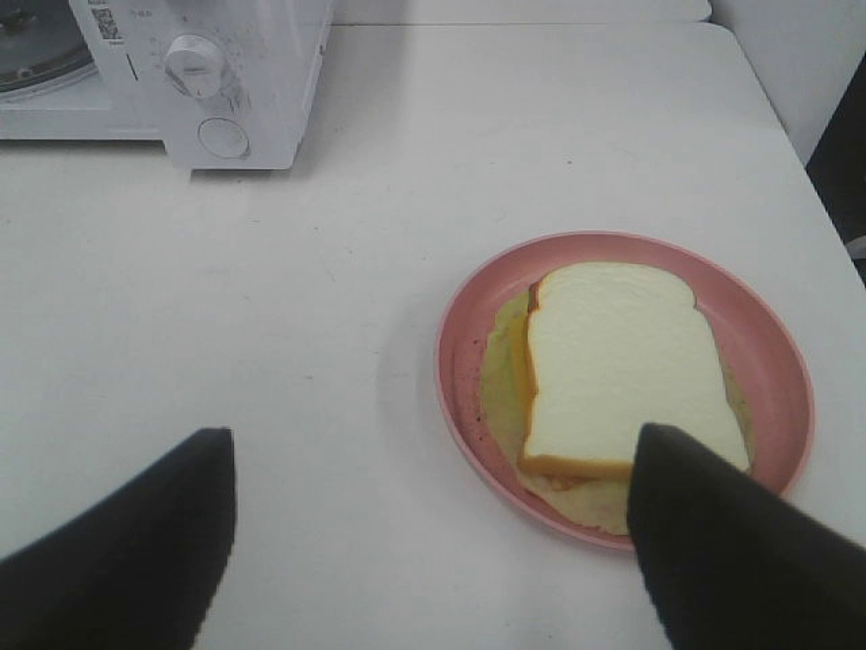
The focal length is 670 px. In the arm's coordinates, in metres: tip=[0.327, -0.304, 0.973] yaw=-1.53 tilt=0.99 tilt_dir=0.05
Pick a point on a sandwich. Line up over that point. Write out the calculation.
Sandwich: at (616, 381)
Going straight down, the gripper lands: below the image
Gap right in the image ≈ 0.097 m
Gap up in the image ≈ 0.125 m
Image right, in the arm's axes = (cos(yaw), sin(yaw)) = (cos(-1.53), sin(-1.53)) = (0.041, -0.999)
Image up, in the arm's axes = (-sin(yaw), cos(yaw)) = (0.999, 0.041)
Move = gap right × image right + gap up × image up = 0.097 × (0.041, -0.999) + 0.125 × (0.999, 0.041) = (0.129, -0.092) m
Goal = tip + move = (0.327, -0.304) + (0.129, -0.092) = (0.456, -0.396) m
Distance to move = √(0.129² + (-0.092)²) = 0.158 m
Lined up to begin with (within 0.02 m)? 0.158 ≥ 0.02, so no
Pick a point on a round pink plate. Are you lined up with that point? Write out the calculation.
Round pink plate: at (467, 340)
Going straight down, the gripper lands: below the image
Gap right in the image ≈ 0.024 m
Gap up in the image ≈ 0.181 m
Image right, in the arm's axes = (cos(yaw), sin(yaw)) = (cos(-1.53), sin(-1.53)) = (0.041, -0.999)
Image up, in the arm's axes = (-sin(yaw), cos(yaw)) = (0.999, 0.041)
Move = gap right × image right + gap up × image up = 0.024 × (0.041, -0.999) + 0.181 × (0.999, 0.041) = (0.182, -0.017) m
Goal = tip + move = (0.327, -0.304) + (0.182, -0.017) = (0.509, -0.321) m
Distance to move = √(0.182² + (-0.017)²) = 0.183 m
Lined up (within 0.02 m)? 0.183 ≥ 0.02, so no
